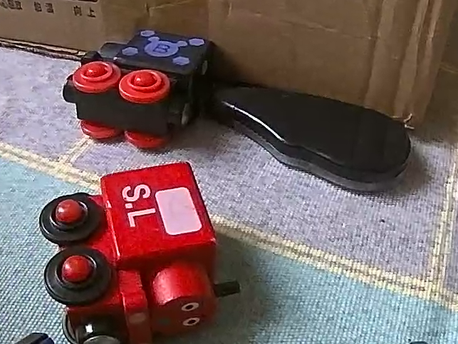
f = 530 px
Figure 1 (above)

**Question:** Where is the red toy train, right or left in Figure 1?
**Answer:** left

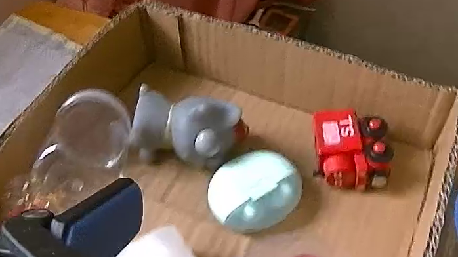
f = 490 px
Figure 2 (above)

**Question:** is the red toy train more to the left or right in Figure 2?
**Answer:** right

